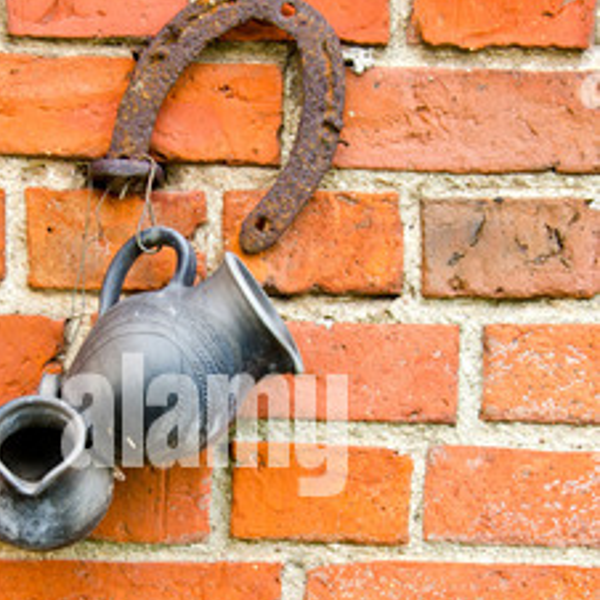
**Can you tell whether the black metal jug located at [173, 357] is broader than 7 cm? Yes or no?**
yes

**Tell me how far into the scene the jug handle located at [139, 250] sits, measured from the camera. Measure in cm. Digits only.**
91.8

**how far away is the black metal jug located at [173, 357] from the camera in this shot
Measure in cm. Digits only.**
85.6

